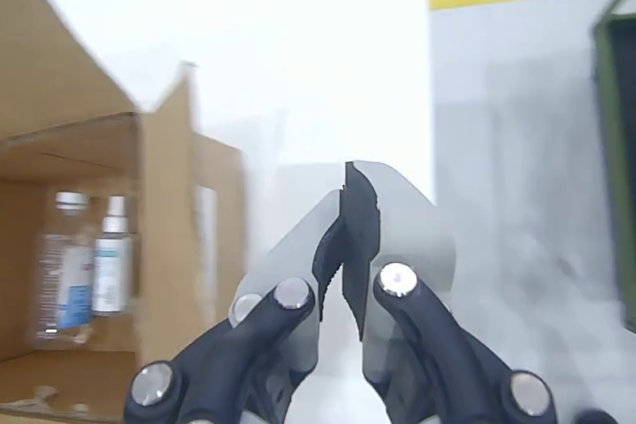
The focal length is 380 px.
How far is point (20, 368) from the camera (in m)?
0.399
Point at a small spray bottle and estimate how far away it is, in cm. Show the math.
Position in the image: (111, 295)
Edge pixels: (110, 314), (115, 195)
Apparent span = √((115 - 110)² + (314 - 195)²) = 119 px
True span ≈ 13.7 cm
Depth = focal length × true span / apparent span = 380 × 13.7 / 119 = 43.7 cm
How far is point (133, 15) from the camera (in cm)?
49.8
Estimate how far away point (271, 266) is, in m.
0.096
